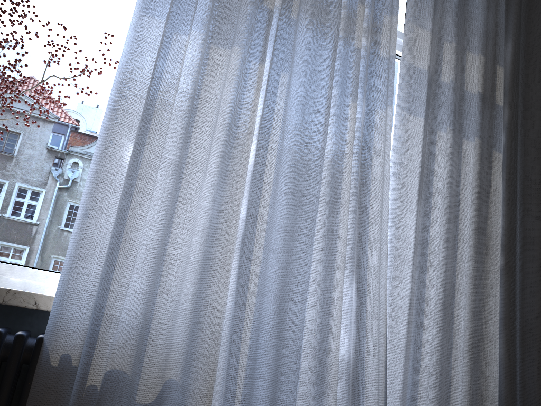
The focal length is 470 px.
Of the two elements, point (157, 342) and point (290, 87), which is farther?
point (290, 87)

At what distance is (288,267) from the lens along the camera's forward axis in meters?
1.28

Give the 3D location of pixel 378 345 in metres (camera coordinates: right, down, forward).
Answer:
(0.30, 0.38, 1.32)

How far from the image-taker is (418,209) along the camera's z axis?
1.53m

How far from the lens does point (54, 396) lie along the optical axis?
1.05 metres

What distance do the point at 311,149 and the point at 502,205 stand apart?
0.78 metres

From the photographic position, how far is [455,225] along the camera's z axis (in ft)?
5.06

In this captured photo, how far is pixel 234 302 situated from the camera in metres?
1.20

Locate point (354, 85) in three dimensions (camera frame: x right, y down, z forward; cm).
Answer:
(26, -39, 145)

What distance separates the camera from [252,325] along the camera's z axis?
120 cm

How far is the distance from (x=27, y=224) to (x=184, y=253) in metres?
0.59

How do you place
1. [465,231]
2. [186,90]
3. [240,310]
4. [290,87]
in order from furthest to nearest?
[465,231], [290,87], [186,90], [240,310]

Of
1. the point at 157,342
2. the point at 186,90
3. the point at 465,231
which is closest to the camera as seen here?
the point at 157,342

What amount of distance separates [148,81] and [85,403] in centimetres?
81

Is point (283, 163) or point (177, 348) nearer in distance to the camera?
point (177, 348)

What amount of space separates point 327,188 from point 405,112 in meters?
0.44

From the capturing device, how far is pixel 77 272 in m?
1.11

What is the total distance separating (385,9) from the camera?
1584mm

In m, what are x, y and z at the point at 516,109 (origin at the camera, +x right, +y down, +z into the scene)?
(0.92, -0.38, 1.74)

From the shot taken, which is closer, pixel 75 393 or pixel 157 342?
pixel 75 393

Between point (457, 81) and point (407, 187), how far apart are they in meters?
0.49

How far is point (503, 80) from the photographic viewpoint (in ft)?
5.77

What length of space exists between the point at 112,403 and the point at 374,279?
2.48 ft
